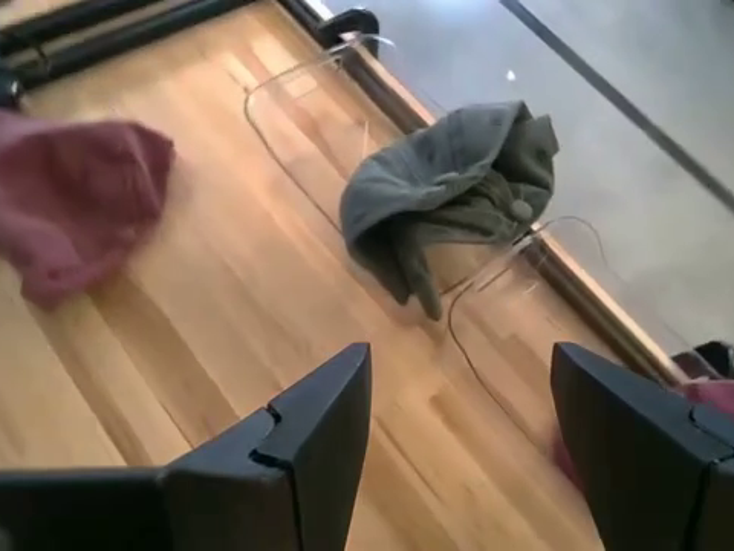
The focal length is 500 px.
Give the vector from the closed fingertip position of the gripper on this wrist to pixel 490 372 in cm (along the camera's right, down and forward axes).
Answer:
(9.8, 7.6, 36.5)

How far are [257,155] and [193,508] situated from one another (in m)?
0.551

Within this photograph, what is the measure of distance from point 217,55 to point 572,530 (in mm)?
638

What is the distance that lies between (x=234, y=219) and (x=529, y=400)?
34.6 cm

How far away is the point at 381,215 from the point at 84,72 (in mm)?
467

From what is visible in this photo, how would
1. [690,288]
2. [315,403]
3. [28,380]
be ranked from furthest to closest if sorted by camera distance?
[690,288] → [28,380] → [315,403]

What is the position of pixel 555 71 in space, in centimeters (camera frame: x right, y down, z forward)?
(72.5, -78.5, 182.4)

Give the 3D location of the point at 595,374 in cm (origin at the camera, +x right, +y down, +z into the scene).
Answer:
(4.0, 1.7, 8.3)

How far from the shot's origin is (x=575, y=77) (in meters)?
1.823

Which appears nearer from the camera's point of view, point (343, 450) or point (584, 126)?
point (343, 450)

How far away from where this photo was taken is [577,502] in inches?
16.79

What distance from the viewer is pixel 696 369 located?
1.529ft

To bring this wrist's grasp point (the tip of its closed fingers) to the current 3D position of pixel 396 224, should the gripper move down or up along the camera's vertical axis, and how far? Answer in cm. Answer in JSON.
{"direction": "up", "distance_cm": 5.2}

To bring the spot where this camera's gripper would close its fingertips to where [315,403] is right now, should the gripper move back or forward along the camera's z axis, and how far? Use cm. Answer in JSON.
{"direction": "back", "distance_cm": 3.2}

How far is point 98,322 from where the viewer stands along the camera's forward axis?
0.473 metres

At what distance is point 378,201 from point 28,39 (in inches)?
19.66

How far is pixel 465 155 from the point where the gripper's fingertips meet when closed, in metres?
0.275

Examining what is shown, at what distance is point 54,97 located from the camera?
574 mm

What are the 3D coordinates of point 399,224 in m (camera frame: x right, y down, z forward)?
(0.022, -0.033, 0.323)

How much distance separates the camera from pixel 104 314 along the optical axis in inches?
18.73

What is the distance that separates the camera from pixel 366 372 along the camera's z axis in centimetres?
9.5

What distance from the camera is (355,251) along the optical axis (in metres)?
0.325

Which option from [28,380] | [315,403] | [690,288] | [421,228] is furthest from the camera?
[690,288]

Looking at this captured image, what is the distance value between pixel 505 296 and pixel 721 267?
4.828ft

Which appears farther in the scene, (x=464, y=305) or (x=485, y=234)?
(x=464, y=305)

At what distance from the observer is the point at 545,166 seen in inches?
15.05

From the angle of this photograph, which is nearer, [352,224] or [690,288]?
[352,224]
